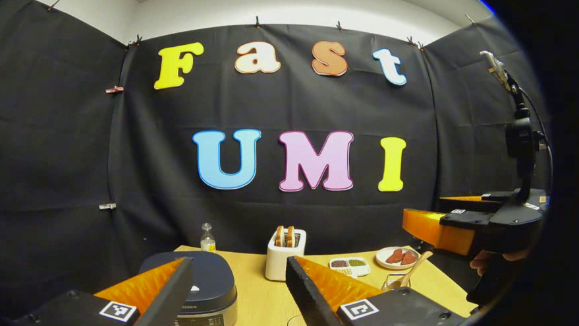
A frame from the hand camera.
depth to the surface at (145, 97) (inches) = 36.3
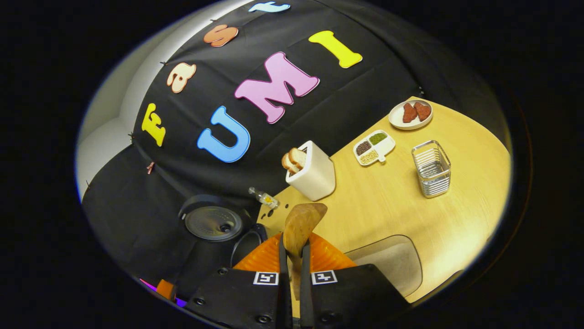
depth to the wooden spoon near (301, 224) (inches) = 4.2
